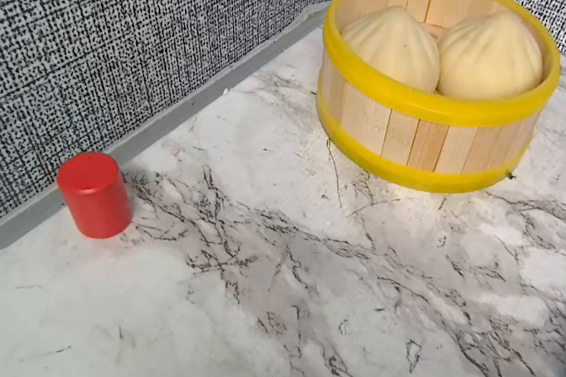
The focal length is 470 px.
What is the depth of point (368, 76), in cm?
28.4
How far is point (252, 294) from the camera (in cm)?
25.5
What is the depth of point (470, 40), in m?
0.315
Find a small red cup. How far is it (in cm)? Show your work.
Location: (93, 193)
Opposite edges: (68, 208), (124, 183)
Size in pixels = √((124 − 68)² + (208 − 183)²) = 61 px
Physical size ≈ 3.1 cm
Distance = focal length × physical size / size in pixels = 470 × 3.1 / 61 = 23.9 cm
